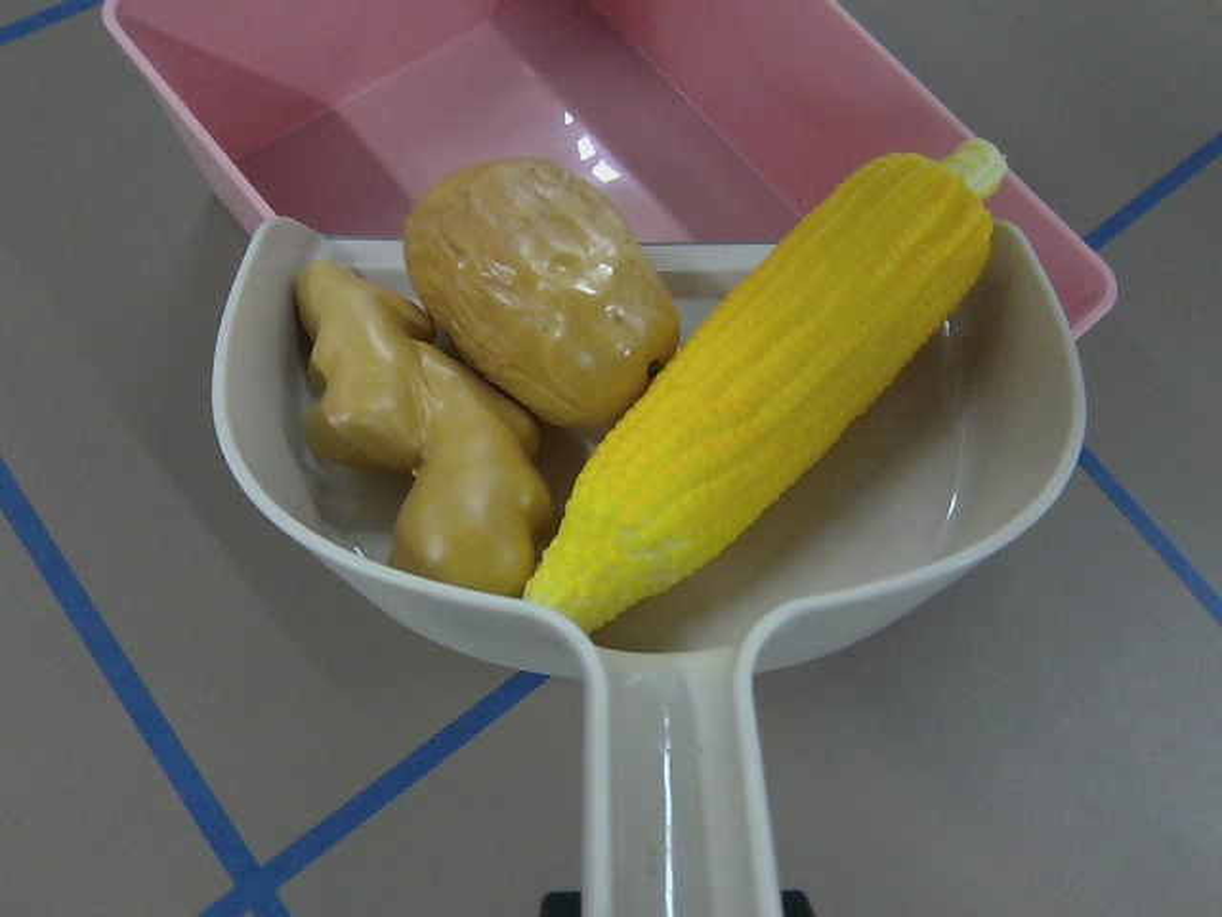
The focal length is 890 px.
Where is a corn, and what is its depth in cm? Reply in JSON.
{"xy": [825, 323], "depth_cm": 21.4}
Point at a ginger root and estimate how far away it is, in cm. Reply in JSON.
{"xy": [401, 409], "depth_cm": 21.4}
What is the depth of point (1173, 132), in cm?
50.6
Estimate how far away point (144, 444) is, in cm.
37.0
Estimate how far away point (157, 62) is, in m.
0.346
